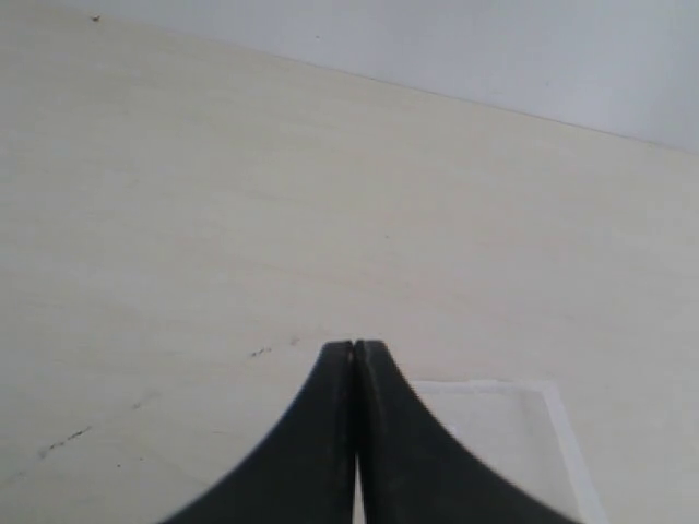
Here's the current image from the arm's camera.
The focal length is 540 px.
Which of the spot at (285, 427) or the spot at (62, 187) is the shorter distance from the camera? The spot at (285, 427).
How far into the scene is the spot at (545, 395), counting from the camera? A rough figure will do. ~390 mm.
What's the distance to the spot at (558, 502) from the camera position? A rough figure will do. ~343 mm.
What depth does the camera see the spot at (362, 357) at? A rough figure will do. ~106 mm.
